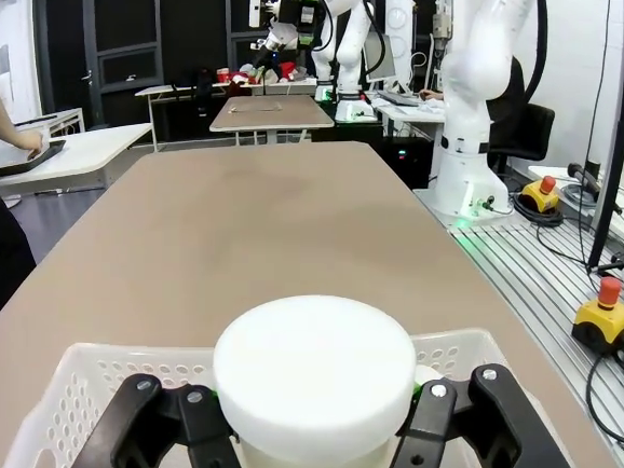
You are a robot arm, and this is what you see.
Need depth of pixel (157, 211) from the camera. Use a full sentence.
From the lens, pixel (157, 211) is about 24.3 in away.

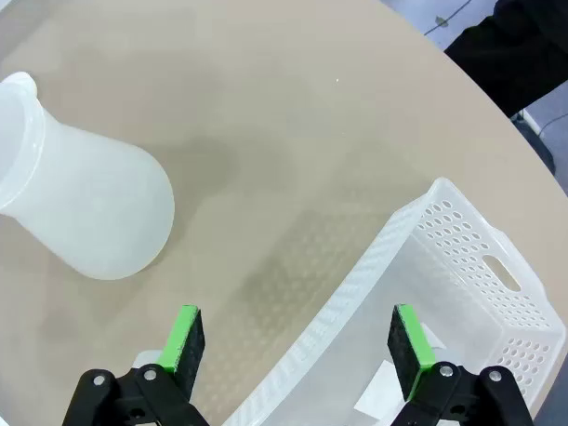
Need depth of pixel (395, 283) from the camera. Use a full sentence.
From the lens, pixel (395, 283) is about 10.8 in away.

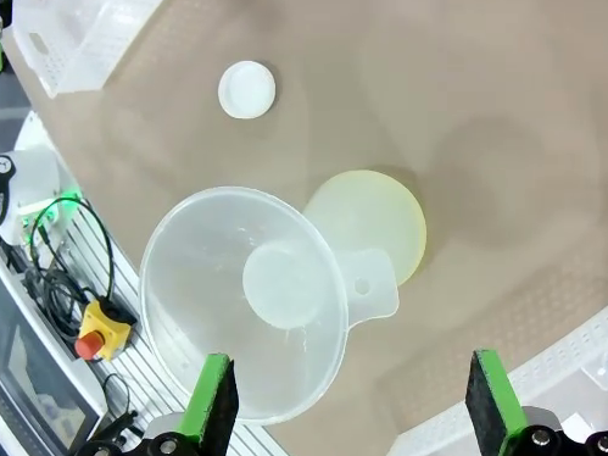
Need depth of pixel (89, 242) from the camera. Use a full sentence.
From the lens, pixel (89, 242) is about 28.2 in away.

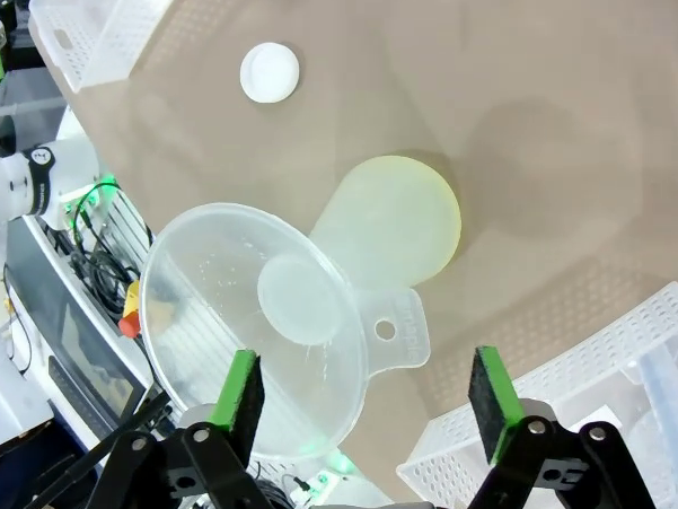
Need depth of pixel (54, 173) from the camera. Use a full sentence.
From the lens, pixel (54, 173) is about 22.6 in away.

